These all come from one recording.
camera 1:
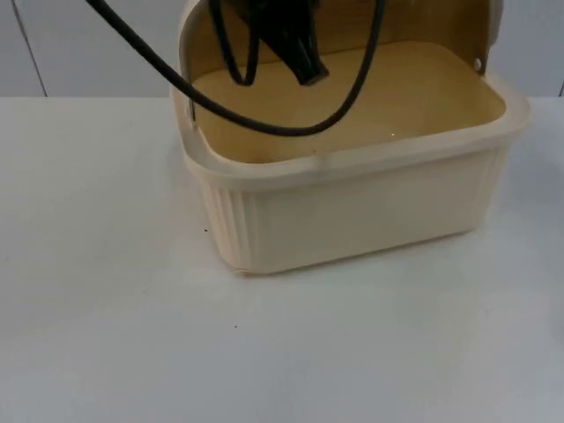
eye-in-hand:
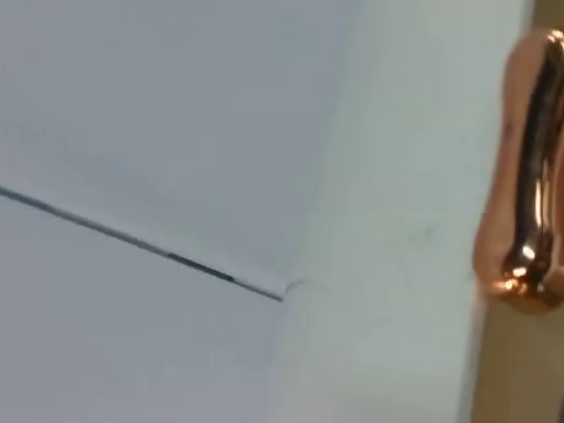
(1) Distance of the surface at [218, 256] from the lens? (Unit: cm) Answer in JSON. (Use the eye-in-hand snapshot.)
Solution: {"estimate_cm": 39.3}
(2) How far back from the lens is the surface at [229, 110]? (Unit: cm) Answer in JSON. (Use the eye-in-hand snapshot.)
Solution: {"estimate_cm": 37.4}
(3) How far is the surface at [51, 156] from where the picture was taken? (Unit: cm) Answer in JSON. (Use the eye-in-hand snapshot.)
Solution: {"estimate_cm": 33.0}
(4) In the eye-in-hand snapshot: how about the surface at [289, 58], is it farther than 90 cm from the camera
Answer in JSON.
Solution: {"estimate": false}
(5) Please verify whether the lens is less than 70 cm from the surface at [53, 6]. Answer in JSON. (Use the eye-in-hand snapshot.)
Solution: {"estimate": true}
